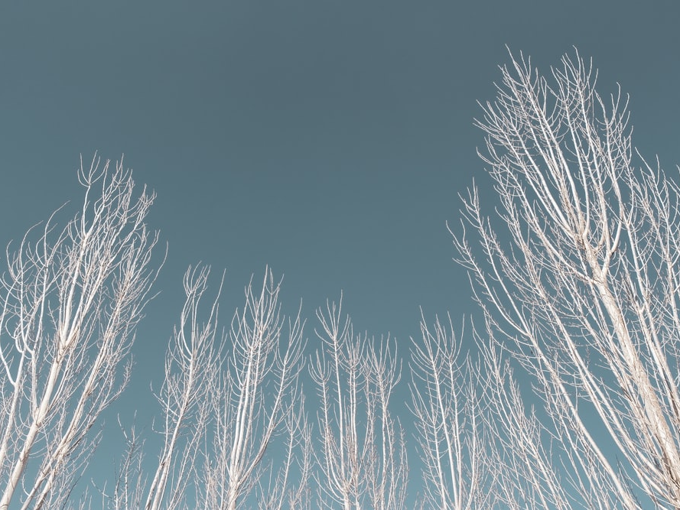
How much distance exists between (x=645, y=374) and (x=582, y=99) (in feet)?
7.46

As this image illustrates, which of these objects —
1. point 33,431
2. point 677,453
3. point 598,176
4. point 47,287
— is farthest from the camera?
point 47,287

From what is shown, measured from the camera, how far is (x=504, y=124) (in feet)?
13.9

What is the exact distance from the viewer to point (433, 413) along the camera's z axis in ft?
28.9

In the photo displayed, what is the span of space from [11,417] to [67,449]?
1.80ft

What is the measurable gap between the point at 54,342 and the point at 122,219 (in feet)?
5.39

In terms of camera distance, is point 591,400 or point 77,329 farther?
point 77,329

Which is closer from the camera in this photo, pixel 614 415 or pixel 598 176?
pixel 614 415

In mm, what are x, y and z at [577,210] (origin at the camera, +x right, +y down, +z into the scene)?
(1568, -292, 3329)

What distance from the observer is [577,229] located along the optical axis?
328 cm

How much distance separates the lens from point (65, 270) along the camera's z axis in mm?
5301

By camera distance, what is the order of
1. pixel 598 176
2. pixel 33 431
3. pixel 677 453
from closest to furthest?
1. pixel 677 453
2. pixel 598 176
3. pixel 33 431

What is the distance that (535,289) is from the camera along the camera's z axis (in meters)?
3.45

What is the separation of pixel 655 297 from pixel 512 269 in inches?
36.4

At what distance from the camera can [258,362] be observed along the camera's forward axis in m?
7.16

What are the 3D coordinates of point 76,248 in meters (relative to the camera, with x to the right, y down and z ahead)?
(-2.77, -0.07, 5.49)

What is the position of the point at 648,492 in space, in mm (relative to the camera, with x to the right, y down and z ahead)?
(1624, 1248, 2649)

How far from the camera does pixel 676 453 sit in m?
2.50

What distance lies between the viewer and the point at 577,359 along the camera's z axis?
2.98 metres

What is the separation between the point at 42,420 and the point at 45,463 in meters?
0.38

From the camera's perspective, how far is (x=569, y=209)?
3.36 meters

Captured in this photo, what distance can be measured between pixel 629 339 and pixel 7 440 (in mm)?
4582

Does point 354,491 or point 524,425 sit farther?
point 354,491
